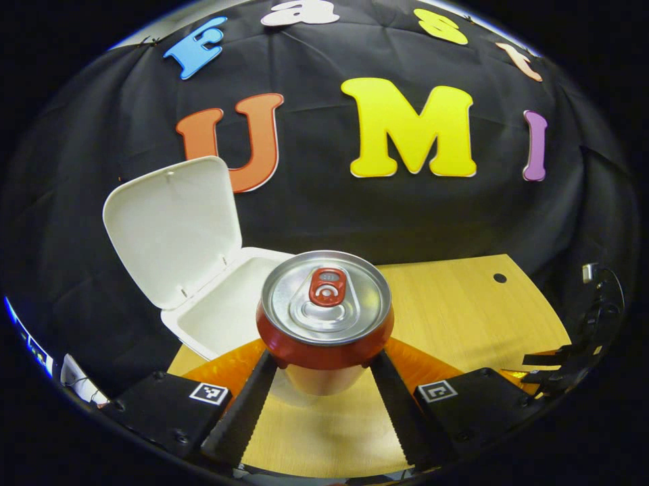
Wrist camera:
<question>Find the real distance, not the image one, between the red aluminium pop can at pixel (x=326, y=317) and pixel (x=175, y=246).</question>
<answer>about 24.7 centimeters</answer>
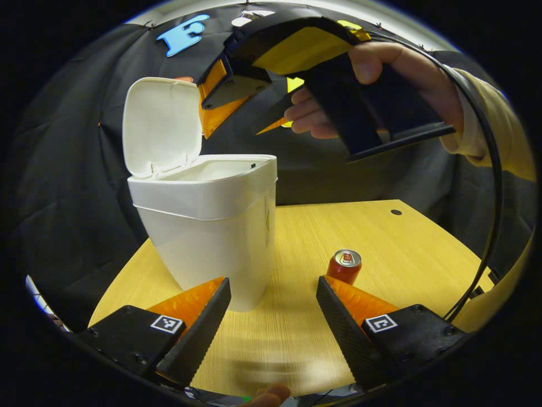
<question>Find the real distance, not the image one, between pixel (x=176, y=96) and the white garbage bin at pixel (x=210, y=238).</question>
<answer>about 30.3 centimeters</answer>
